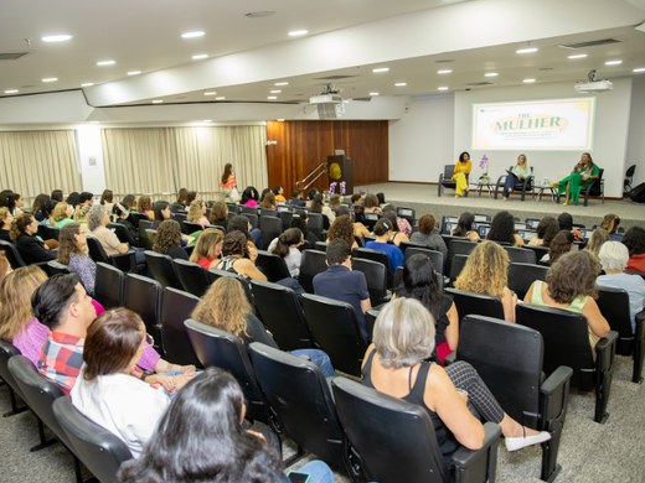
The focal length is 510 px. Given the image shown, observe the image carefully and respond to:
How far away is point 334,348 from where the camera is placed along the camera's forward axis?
3629 millimetres

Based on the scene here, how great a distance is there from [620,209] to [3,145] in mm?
14779

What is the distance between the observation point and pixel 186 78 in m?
9.34

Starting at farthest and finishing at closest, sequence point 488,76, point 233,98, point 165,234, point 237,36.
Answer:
1. point 233,98
2. point 488,76
3. point 237,36
4. point 165,234

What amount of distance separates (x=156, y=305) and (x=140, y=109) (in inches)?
418

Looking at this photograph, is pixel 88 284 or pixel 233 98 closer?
pixel 88 284

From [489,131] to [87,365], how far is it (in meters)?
15.3

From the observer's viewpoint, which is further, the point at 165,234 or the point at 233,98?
the point at 233,98

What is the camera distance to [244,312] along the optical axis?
2.99 meters

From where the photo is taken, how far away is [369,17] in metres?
6.20

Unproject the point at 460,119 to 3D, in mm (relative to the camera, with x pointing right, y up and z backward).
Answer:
(4354, 3854, -16129)

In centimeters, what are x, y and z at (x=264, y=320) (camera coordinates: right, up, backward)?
(-47, -65, -416)

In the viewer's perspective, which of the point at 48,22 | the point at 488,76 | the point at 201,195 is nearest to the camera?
the point at 48,22

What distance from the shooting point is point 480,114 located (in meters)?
15.7

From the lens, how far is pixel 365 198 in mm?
8661

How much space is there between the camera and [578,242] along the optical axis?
6362 millimetres

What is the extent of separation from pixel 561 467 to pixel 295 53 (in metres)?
6.48

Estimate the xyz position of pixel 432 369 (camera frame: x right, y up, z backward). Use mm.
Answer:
(450, -528, -2101)

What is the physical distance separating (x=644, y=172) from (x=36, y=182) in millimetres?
16151

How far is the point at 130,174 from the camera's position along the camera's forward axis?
1411 centimetres

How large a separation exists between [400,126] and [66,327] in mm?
18300

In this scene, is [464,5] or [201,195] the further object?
[201,195]

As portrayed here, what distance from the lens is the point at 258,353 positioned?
8.03 ft
